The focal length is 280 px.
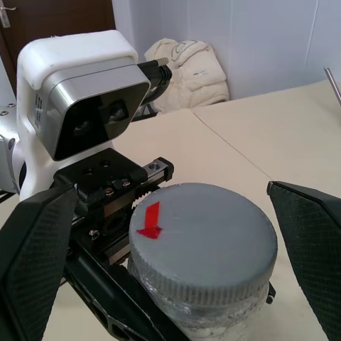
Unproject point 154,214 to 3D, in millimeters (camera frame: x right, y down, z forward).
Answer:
(-6, 14, 94)

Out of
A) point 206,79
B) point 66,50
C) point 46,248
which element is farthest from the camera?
point 206,79

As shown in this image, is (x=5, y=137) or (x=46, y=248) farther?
(x=5, y=137)

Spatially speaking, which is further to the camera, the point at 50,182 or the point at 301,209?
the point at 50,182

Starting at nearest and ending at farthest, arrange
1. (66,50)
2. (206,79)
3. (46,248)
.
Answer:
(46,248), (66,50), (206,79)

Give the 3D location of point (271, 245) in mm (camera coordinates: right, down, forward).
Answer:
(31, 23, 89)

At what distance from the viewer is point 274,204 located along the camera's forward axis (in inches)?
3.90

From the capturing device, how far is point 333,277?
71mm

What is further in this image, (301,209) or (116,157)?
(116,157)

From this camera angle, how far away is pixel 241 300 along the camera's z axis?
0.079 metres

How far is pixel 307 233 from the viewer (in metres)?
0.081

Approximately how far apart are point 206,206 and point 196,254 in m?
0.019

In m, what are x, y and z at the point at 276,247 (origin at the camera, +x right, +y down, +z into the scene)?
(0.032, 0.024, 0.089)

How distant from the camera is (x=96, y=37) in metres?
0.107

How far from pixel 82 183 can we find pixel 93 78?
5.0cm

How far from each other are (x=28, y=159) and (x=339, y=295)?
131 millimetres

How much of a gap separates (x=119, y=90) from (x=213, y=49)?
1086 mm

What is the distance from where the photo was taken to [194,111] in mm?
667

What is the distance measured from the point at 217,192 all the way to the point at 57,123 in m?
0.064

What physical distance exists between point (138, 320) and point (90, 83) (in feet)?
0.268

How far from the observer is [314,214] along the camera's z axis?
78 millimetres

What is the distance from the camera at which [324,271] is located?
0.074 meters

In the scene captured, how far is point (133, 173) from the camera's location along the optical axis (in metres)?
0.137
